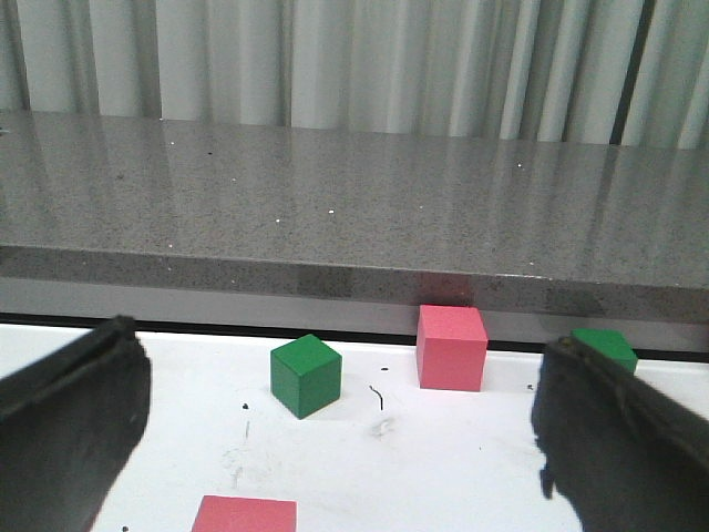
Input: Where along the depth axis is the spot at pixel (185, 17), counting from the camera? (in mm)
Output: Roughly 1061mm
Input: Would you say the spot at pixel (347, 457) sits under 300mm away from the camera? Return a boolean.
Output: False
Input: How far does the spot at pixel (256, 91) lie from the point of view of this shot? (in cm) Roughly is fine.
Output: Roughly 112cm
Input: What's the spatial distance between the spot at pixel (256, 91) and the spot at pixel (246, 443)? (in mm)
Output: Roughly 824mm
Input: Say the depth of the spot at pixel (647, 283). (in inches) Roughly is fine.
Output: Roughly 22in
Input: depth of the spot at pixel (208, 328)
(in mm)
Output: Roughly 610mm
